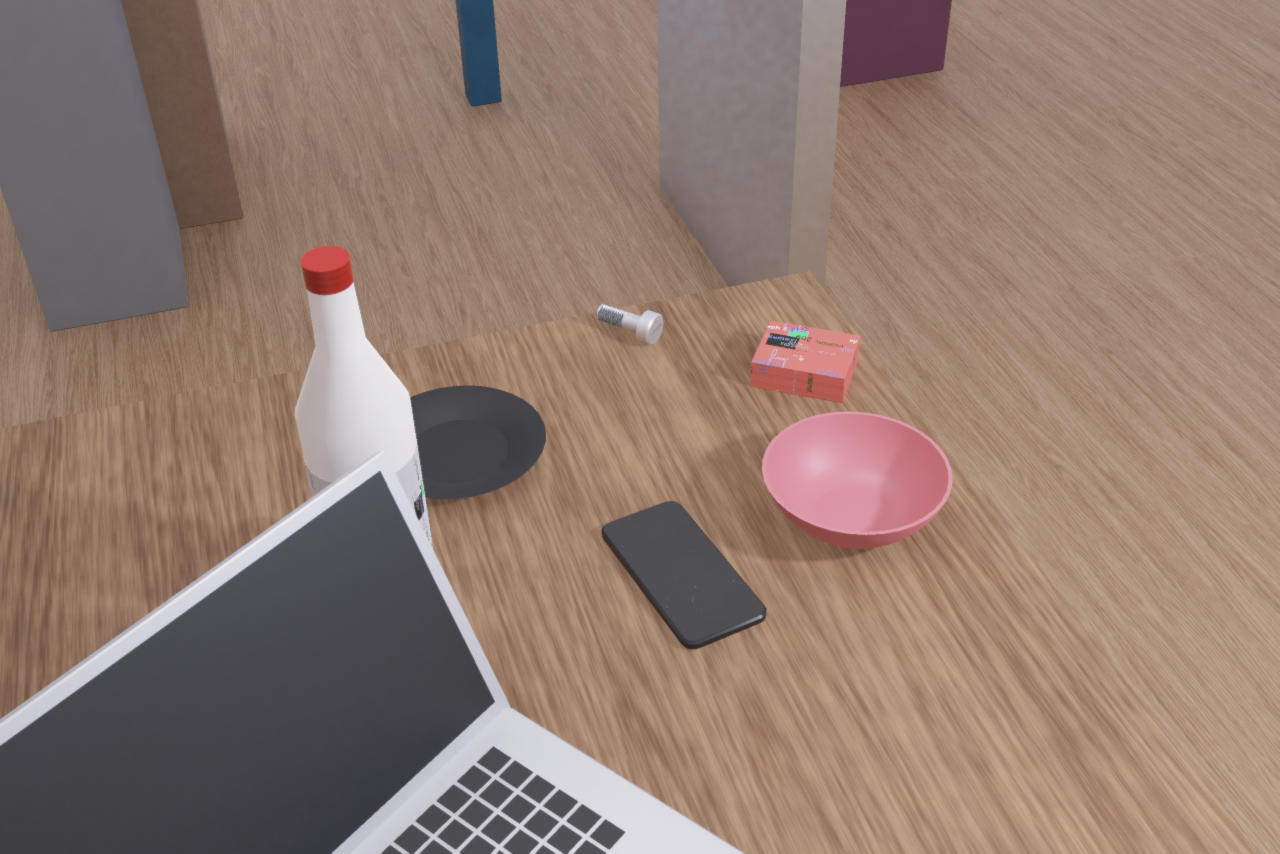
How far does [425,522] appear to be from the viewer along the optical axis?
1.00 metres

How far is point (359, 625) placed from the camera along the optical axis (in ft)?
2.88

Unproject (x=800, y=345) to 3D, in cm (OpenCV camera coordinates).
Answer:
(14.2, -7.2, 125.5)

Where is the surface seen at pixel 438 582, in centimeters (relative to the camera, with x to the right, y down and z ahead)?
(-13.1, 10.1, 92.1)

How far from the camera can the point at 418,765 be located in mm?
909

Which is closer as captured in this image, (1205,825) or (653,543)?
(1205,825)

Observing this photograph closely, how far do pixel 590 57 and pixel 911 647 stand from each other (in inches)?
108.63

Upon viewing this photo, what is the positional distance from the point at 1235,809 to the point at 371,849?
1.29 m

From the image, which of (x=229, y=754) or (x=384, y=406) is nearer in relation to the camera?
(x=229, y=754)

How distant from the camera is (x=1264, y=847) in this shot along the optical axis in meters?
1.72

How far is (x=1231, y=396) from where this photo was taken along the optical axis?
2.42 metres

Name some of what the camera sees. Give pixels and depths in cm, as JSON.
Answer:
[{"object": "plate", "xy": [474, 439], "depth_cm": 119.9}, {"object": "bolt", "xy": [640, 325], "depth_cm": 129.1}]

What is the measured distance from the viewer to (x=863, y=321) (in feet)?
8.56

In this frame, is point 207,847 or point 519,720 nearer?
point 207,847

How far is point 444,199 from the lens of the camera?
9.816 ft

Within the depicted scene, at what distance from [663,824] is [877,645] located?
22.2 cm

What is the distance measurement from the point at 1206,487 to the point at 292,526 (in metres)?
1.77

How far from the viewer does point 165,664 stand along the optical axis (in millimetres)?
788
